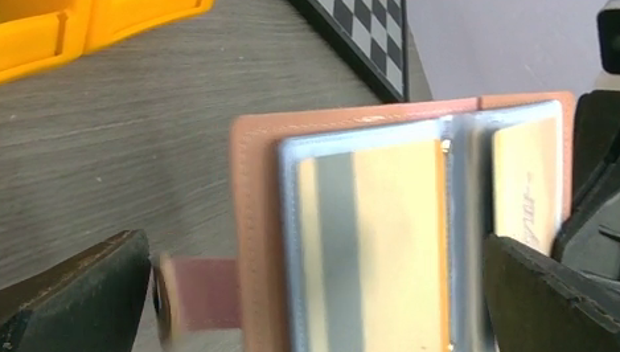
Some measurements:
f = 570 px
Looking through the camera, pixel column 157, row 233 is about 34 centimetres away.
Looking through the camera, pixel column 237, row 312 is about 15 centimetres away.
The camera depth at pixel column 602, row 314 is 9 centimetres.
